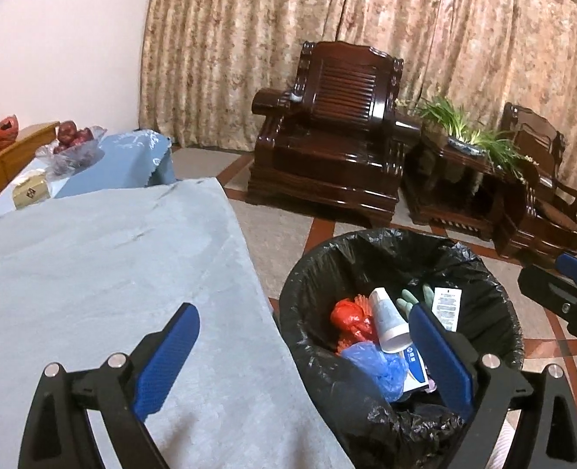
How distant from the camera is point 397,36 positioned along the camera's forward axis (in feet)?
4.63

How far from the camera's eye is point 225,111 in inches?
80.99

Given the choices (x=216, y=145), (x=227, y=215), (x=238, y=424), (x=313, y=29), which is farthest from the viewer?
(x=216, y=145)

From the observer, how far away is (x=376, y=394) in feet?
0.65

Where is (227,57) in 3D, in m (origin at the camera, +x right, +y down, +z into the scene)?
(-0.514, -1.428, 1.793)

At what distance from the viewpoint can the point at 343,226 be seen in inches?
54.92

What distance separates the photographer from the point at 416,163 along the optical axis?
5.550 feet

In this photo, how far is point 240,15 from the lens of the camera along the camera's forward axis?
157.6 cm

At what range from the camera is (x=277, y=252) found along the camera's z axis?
3.905 ft

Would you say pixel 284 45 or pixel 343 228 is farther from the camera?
pixel 284 45

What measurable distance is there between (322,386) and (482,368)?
0.18 meters

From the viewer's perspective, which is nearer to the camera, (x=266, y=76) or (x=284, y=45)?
(x=284, y=45)

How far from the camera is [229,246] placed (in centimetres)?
37.1

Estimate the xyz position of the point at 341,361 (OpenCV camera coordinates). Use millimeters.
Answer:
(50, 124, 236)

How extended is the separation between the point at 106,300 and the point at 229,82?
211.6 cm

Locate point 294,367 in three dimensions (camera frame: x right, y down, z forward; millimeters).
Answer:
(4, 126, 232)

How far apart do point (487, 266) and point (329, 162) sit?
108.5 centimetres

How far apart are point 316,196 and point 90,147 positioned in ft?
3.49

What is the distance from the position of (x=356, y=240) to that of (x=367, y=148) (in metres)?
1.20

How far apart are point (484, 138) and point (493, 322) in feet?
4.98

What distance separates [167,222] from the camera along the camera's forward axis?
435 mm

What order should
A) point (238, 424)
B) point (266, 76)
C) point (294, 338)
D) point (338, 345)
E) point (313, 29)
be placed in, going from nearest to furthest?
point (238, 424) → point (294, 338) → point (338, 345) → point (313, 29) → point (266, 76)

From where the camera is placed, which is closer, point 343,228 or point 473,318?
point 473,318
